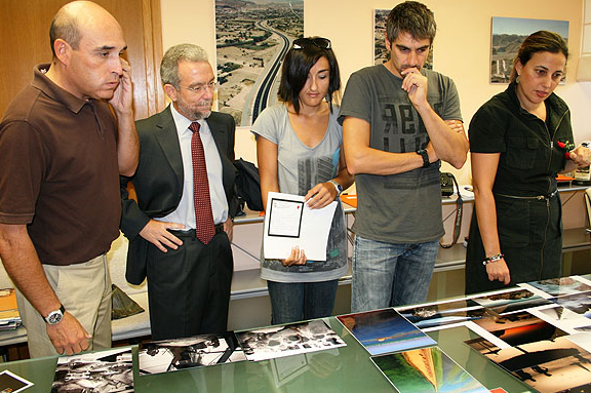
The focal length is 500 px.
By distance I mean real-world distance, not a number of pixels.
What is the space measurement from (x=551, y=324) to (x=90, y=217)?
1470mm

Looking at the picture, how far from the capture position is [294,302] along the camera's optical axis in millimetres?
2183

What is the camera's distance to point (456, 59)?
4181 millimetres

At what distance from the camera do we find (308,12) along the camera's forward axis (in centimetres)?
368

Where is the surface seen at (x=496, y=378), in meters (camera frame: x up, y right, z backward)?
(-0.44, 0.49, -1.23)

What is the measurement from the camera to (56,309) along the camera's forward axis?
60.9 inches

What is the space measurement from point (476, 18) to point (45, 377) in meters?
4.10

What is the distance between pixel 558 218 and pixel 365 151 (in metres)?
0.97

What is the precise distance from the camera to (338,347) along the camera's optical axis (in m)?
1.38

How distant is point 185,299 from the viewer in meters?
2.00

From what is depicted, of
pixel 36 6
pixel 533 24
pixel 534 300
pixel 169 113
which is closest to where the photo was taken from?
pixel 534 300

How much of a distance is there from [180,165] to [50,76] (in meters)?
0.54

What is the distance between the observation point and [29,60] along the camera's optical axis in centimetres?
330

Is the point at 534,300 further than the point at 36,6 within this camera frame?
No

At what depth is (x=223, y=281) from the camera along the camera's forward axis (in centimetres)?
208

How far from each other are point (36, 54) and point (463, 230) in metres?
3.73

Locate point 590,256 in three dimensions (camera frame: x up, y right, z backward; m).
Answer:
(-0.56, 2.77, -4.70)

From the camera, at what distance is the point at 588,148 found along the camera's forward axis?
2.15 meters

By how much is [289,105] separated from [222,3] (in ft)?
5.57

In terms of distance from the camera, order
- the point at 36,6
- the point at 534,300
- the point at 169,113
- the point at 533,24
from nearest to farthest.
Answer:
the point at 534,300 < the point at 169,113 < the point at 36,6 < the point at 533,24

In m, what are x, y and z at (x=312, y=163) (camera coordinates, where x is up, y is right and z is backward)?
(0.14, 0.07, -2.11)

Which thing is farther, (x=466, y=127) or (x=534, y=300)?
(x=466, y=127)

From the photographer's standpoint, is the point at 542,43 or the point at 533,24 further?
the point at 533,24
